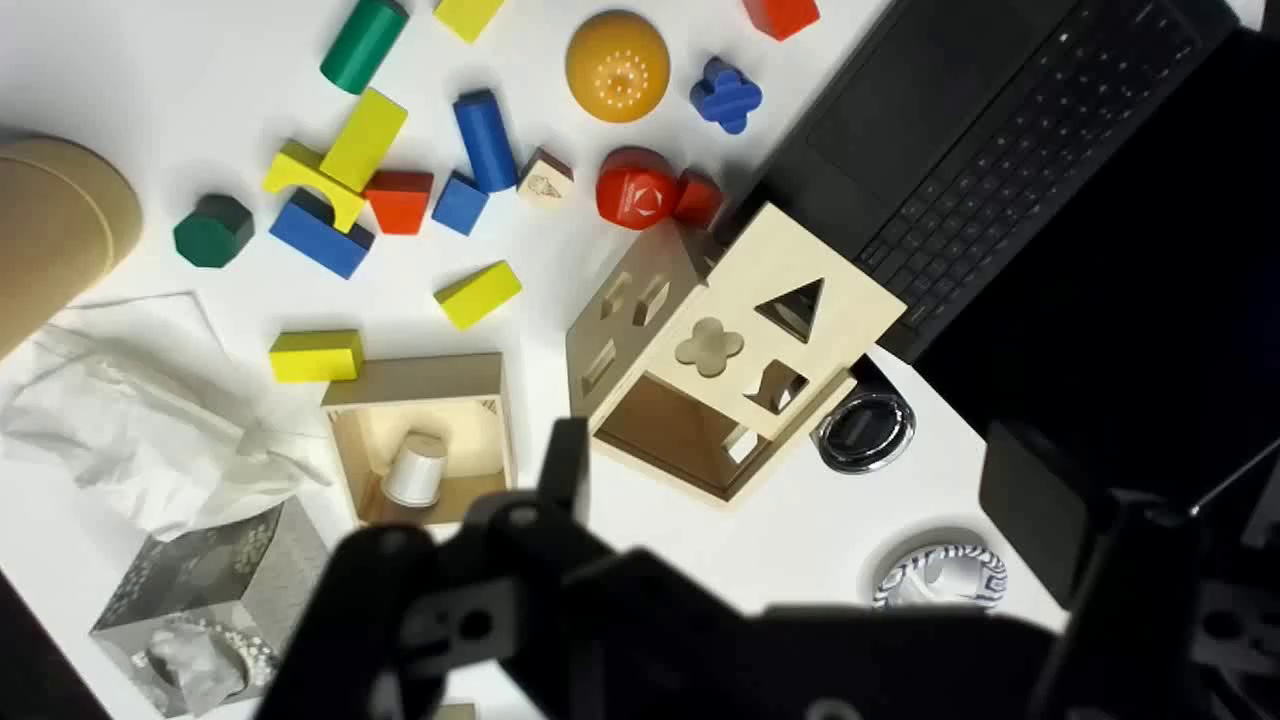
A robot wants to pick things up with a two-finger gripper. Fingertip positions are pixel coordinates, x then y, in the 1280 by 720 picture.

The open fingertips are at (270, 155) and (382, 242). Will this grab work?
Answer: Yes

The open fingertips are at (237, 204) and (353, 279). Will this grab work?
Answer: No

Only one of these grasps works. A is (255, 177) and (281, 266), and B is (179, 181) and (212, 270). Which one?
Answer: B

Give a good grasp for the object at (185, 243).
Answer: [[215, 278], [218, 167]]

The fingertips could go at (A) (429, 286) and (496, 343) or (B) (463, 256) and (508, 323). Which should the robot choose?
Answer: B

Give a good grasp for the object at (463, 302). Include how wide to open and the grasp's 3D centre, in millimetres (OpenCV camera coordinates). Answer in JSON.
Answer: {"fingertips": [[451, 273], [489, 322]], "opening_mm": 50, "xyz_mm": [-136, -49, 570]}

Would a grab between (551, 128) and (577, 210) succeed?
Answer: No

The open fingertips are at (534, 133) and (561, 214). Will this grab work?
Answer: Yes

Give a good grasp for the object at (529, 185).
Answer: [[530, 215], [563, 138]]

